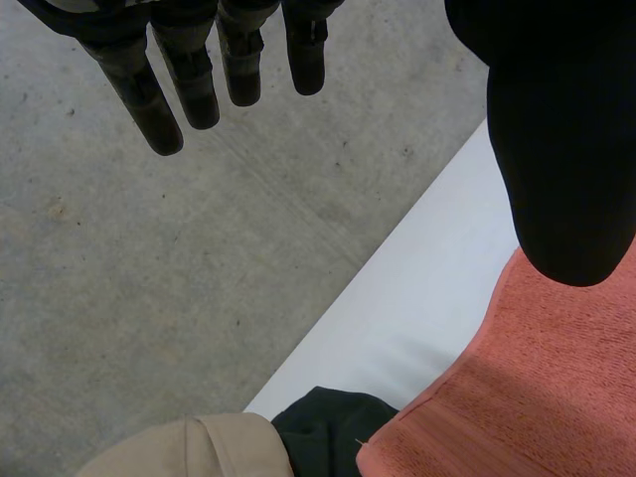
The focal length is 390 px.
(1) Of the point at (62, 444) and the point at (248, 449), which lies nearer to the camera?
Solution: The point at (248, 449).
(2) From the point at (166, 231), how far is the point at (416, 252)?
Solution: 14.7 in.
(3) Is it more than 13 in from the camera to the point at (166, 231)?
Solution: Yep.
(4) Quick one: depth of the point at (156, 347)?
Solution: 23.2 in.
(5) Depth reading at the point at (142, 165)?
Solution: 23.0 in.
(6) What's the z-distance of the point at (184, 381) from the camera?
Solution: 23.7 in.
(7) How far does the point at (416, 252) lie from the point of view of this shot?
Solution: 21.4 in.
